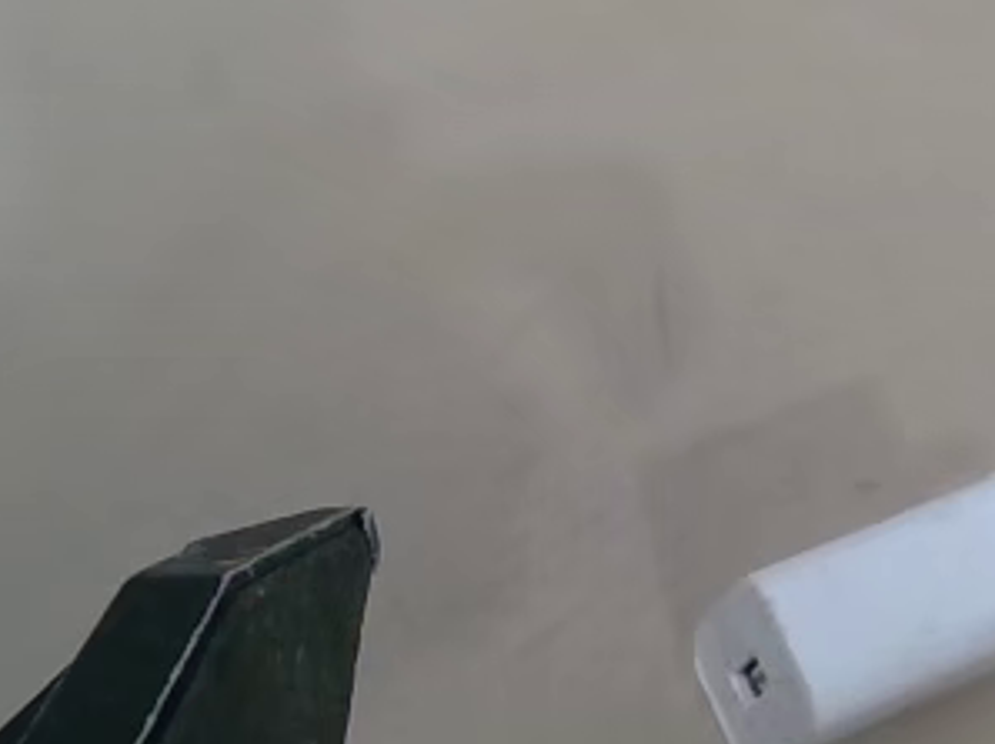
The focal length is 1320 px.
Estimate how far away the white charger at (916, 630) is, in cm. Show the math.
Physical span ≈ 2.5 cm
Opposite edges: (871, 529), (944, 693)
Span in the image = sqrt((944 - 871)^2 + (693 - 529)^2) = 180 px
Depth = focal length * physical span / span in the image = 1320 * 2.5 / 180 = 18.3 cm
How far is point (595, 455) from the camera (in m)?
0.21
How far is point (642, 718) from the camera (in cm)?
18.8
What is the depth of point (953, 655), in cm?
17.7
